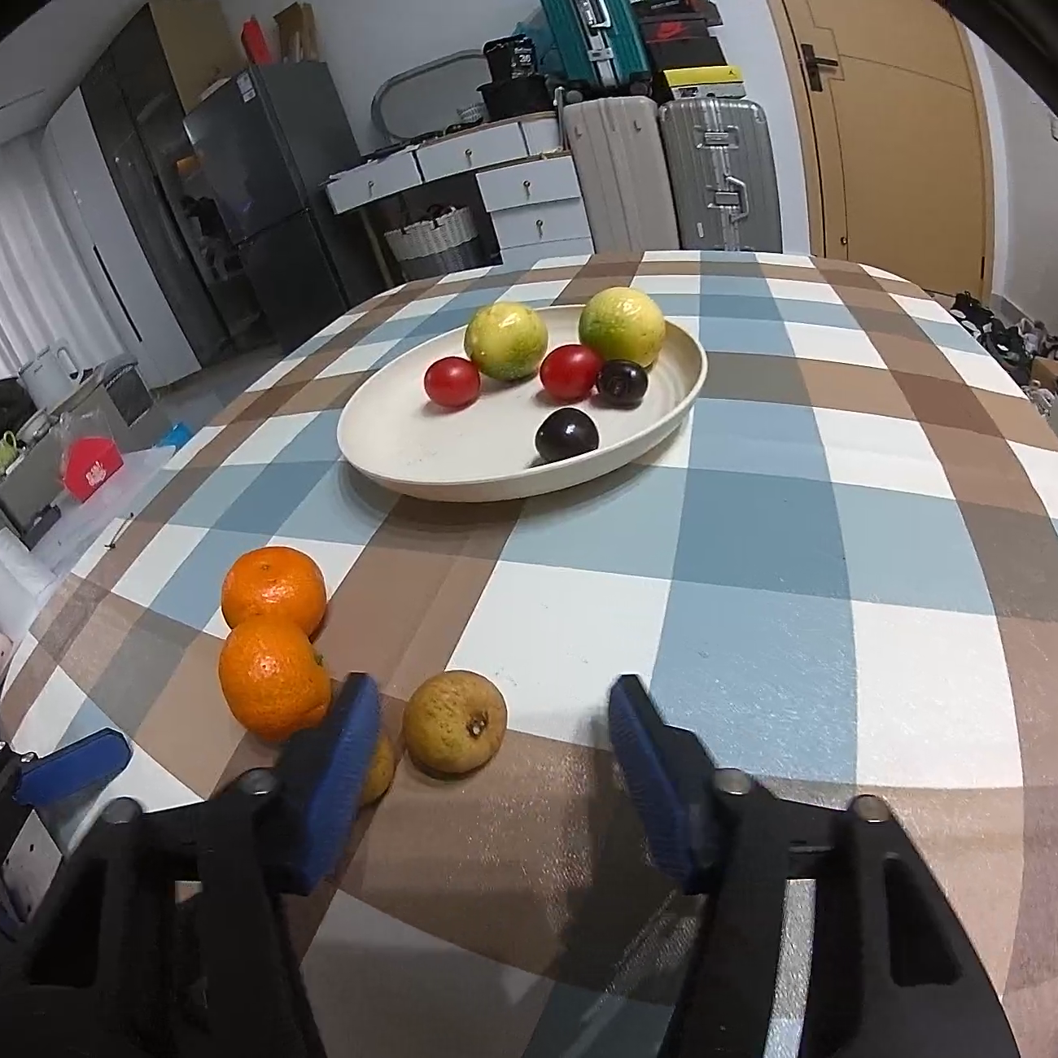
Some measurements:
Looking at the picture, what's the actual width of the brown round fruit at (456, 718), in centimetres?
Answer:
3 cm.
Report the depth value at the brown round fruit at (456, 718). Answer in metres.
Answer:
0.12 m.
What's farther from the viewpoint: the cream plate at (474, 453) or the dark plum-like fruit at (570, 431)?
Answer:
The cream plate.
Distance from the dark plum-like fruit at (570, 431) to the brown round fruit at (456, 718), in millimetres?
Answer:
130 mm.
